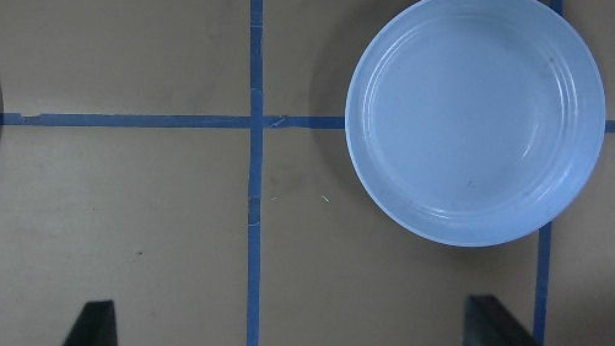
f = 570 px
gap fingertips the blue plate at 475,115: 13.8 in.
